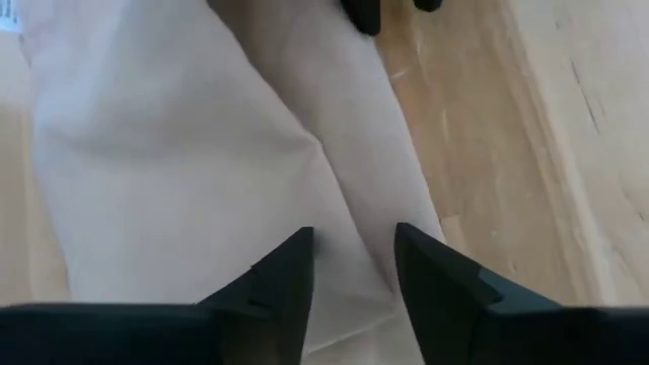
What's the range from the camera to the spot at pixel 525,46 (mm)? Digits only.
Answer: 122
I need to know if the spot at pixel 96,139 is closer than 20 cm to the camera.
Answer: yes
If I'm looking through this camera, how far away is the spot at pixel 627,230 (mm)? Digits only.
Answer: 109
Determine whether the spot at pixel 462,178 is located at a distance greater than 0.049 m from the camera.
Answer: yes
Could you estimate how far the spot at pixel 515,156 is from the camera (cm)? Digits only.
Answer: 11.7
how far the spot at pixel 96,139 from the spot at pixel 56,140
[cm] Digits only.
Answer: 2.0
